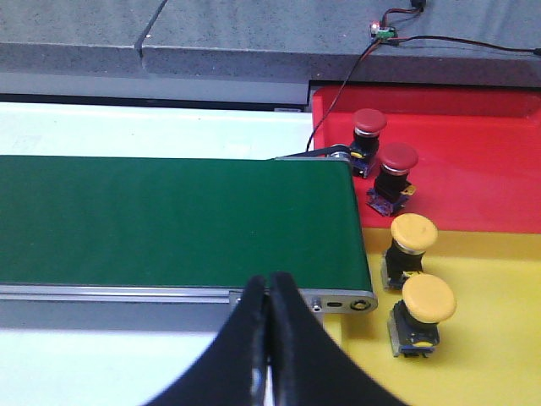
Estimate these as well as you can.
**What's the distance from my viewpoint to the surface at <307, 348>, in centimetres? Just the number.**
7.7

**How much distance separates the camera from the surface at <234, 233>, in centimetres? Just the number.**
35.5

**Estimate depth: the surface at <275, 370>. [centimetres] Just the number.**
9.0

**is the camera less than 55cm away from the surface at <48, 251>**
Yes.

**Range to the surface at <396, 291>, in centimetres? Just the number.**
39.1

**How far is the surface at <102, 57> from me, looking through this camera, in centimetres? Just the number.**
54.4

